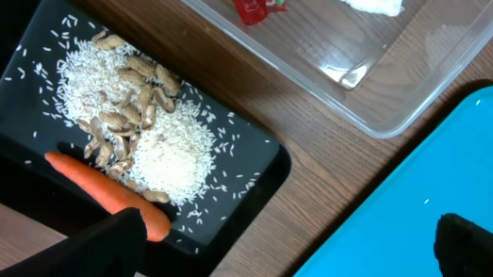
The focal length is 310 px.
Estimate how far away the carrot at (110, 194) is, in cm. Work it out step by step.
Physical span ≈ 13.4 cm
Edge pixels: (50, 152), (167, 233)
Span in the image = sqrt((167 - 50)^2 + (233 - 152)^2) = 142 px
Depth = focal length * physical span / span in the image = 310 * 13.4 / 142 = 29.3 cm
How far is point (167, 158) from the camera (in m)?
0.298
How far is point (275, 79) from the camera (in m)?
0.291
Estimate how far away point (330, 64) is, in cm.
28.9
